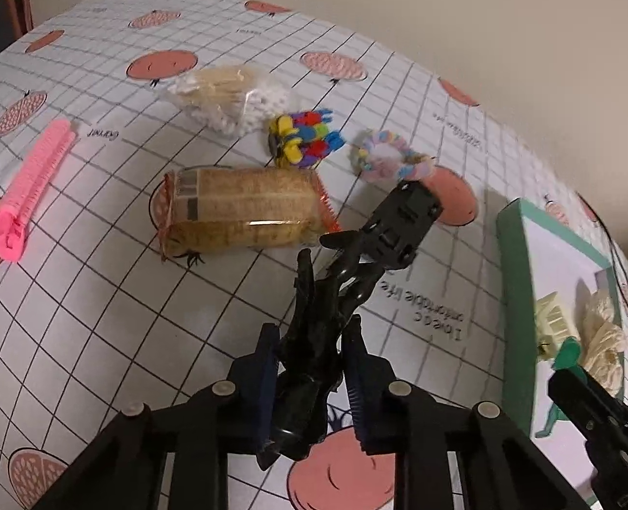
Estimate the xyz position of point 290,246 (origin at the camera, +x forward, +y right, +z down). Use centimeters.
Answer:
(17.4, -1.4, -0.5)

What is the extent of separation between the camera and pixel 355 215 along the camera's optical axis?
19.6 cm

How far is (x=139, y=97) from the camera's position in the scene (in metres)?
0.196

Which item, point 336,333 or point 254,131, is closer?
point 336,333

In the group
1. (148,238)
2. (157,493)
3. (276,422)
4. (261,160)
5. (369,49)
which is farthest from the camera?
(369,49)

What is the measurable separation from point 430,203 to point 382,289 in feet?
0.215

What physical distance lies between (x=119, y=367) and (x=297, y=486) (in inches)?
4.41

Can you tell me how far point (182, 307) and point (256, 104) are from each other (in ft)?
0.465

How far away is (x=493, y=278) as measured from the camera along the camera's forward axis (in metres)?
0.208

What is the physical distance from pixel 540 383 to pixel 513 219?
0.142 meters

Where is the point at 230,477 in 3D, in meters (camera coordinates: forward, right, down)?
(0.115, -0.041, 0.112)

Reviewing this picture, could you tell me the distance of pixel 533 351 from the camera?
0.155m

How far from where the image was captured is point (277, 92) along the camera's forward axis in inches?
7.49

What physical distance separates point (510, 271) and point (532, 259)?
5.6cm

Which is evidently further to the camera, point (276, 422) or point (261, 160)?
point (261, 160)

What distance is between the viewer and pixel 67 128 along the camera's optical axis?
148 millimetres

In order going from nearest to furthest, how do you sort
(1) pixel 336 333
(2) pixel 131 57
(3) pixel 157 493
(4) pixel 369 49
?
(3) pixel 157 493 → (1) pixel 336 333 → (2) pixel 131 57 → (4) pixel 369 49

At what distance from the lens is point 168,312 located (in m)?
0.142

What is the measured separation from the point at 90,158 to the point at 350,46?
1.030 ft

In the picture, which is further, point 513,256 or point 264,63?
point 264,63

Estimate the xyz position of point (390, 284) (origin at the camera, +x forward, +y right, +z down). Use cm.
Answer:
(18.2, 4.8, 1.8)

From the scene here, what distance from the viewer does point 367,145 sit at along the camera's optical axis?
0.215 meters

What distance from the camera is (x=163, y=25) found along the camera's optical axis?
0.834ft
